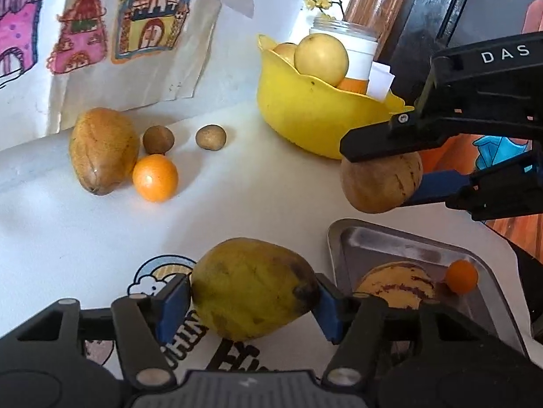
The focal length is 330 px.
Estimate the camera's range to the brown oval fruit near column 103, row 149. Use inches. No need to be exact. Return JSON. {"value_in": 8}
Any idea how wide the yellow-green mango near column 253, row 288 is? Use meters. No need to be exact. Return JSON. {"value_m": 0.05}
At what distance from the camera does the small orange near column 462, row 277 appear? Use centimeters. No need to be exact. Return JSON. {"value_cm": 24}
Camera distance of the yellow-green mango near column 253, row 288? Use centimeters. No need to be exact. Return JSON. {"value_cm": 12}
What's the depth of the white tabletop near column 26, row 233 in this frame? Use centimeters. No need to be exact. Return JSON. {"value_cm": 17}
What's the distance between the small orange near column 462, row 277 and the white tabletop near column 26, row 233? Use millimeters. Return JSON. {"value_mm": 341}
